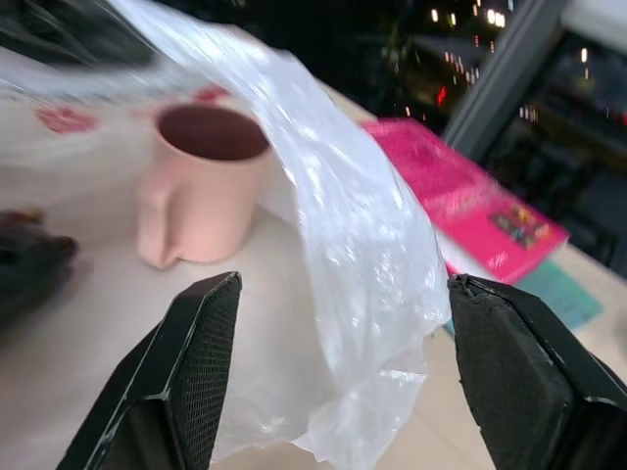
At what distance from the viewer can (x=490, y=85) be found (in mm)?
751

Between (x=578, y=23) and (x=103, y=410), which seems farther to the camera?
(x=578, y=23)

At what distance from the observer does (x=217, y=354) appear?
0.083m

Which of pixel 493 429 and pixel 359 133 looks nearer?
pixel 493 429

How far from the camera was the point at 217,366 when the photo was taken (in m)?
0.081

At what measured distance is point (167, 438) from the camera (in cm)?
6.0

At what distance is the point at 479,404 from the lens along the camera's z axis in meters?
0.083

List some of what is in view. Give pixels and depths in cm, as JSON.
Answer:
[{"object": "pink cup", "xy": [201, 181], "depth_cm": 22.7}]

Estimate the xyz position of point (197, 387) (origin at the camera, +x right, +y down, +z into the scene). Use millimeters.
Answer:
(-20, 27, 69)

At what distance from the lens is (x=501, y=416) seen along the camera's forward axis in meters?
0.074

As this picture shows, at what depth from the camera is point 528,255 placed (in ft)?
1.122

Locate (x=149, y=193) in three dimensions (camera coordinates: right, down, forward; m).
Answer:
(-0.095, -0.025, 0.231)

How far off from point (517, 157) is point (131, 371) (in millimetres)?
958

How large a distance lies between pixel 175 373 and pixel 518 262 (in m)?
0.336

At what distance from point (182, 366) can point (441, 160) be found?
1.392 feet

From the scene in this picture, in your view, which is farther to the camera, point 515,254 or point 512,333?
point 515,254

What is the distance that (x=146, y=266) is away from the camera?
269 millimetres

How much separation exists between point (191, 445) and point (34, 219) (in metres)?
0.273
